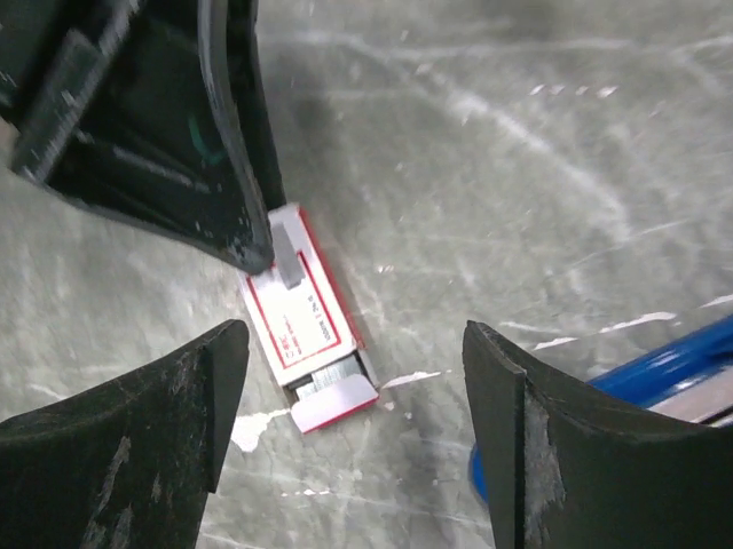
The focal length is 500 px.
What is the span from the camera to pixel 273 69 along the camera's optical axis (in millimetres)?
242

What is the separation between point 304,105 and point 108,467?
197mm

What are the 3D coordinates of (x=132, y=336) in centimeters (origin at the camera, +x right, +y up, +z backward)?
(-10.9, -2.9, -23.2)

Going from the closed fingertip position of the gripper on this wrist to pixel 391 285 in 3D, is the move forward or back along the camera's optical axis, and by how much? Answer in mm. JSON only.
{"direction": "forward", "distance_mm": 70}

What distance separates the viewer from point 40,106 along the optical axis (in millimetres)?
134

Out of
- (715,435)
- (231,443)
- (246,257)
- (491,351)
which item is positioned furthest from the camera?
(231,443)

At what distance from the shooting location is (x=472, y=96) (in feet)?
0.744

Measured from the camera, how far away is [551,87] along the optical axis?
22.3 cm

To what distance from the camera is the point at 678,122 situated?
21.3cm

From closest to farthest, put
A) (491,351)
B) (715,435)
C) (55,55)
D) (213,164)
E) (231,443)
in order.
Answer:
(715,435), (491,351), (55,55), (213,164), (231,443)

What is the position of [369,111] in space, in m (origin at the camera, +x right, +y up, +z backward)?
(0.001, 0.076, -0.232)

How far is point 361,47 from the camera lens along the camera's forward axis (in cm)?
23.7

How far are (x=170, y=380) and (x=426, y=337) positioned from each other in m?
0.133

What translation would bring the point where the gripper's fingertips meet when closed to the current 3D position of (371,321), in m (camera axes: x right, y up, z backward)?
(0.006, -0.003, -0.069)

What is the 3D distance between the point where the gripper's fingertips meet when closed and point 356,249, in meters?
0.080

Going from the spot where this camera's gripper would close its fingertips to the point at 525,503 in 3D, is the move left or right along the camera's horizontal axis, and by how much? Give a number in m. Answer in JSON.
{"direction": "right", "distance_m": 0.033}

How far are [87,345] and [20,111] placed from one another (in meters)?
0.129

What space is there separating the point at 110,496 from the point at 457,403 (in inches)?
6.15

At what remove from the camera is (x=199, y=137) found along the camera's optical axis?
0.158m

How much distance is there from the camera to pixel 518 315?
211mm

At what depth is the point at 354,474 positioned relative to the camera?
0.210 metres

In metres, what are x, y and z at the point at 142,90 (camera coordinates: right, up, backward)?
(-0.067, 0.055, -0.148)

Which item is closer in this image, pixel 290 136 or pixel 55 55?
pixel 55 55

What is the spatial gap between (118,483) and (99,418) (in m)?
0.010

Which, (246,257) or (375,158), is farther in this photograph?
(375,158)

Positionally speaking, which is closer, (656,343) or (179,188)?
(179,188)

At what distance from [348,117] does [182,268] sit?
105mm
